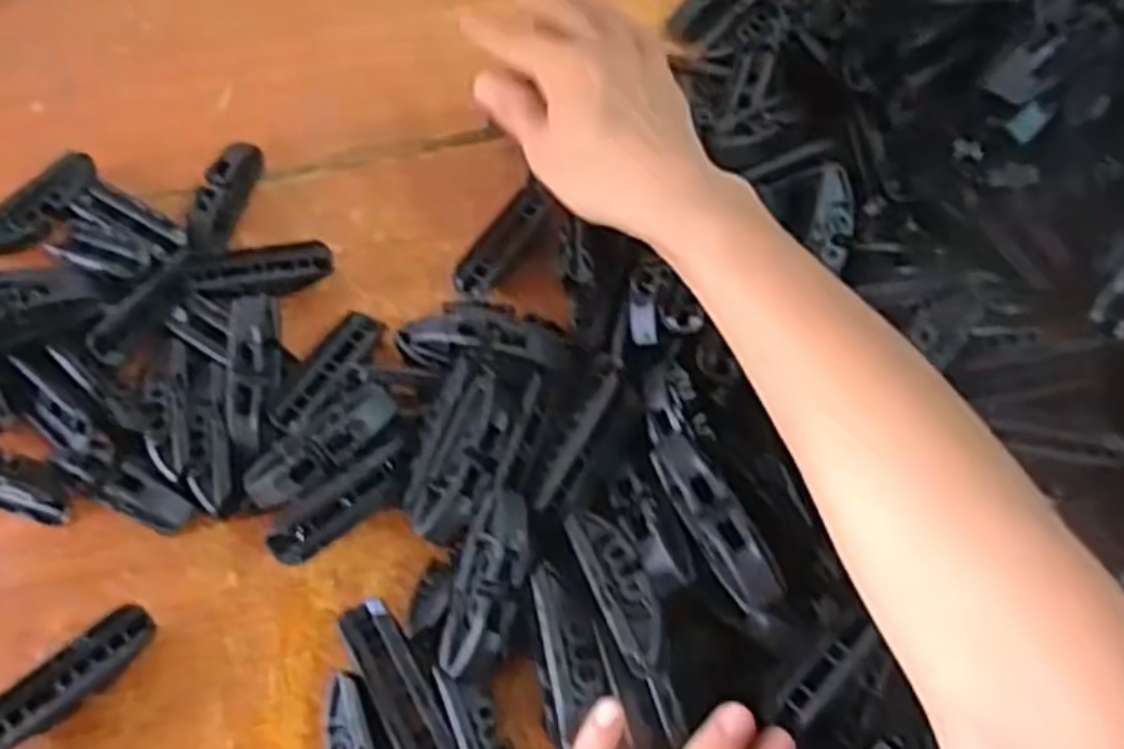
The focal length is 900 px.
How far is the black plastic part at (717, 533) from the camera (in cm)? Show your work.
Edge pixels: (664, 434), (769, 606)
Real span ≈ 7.7 cm
Span in pixels = sqrt((769 - 664)^2 + (606 - 434)^2) = 202 px
Distance from the camera = focal length * real span / span in pixels = 900 * 7.7 / 202 = 34.3 cm
